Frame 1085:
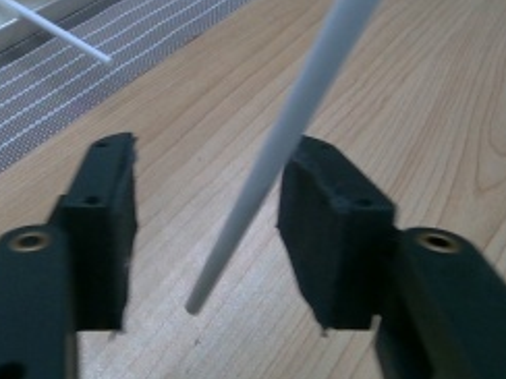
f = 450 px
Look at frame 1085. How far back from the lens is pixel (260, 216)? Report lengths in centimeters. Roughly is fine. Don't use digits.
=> Nineteen centimetres
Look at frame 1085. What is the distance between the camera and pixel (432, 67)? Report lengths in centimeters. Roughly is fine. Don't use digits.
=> Twenty-seven centimetres
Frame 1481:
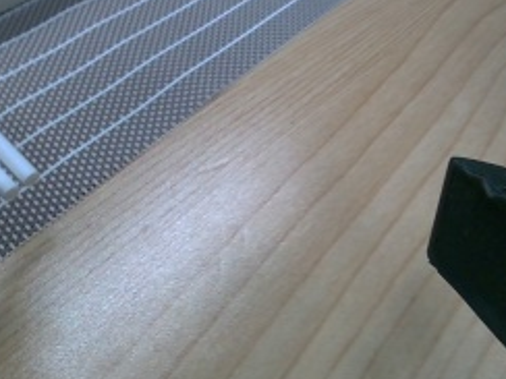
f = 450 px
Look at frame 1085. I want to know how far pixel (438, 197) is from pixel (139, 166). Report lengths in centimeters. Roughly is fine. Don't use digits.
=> Thirteen centimetres
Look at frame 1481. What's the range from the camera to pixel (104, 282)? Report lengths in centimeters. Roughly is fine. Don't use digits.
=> Eleven centimetres
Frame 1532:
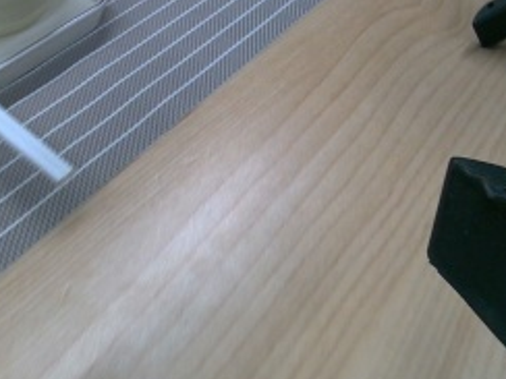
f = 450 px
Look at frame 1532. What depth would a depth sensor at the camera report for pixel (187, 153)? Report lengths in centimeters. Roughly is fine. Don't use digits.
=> Twenty centimetres
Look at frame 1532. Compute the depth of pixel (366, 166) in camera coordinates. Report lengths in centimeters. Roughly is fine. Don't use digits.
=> Twenty-one centimetres
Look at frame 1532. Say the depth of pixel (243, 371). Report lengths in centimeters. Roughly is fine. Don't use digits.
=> Fifteen centimetres
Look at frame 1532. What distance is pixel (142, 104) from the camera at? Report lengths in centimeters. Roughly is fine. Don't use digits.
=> Twenty-one centimetres
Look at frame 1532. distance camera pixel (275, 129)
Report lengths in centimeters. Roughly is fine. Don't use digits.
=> Twenty-one centimetres
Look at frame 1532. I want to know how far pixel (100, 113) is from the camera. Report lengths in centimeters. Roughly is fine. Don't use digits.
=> Twenty centimetres
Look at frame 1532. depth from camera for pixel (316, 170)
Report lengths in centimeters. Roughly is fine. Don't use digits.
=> Twenty centimetres
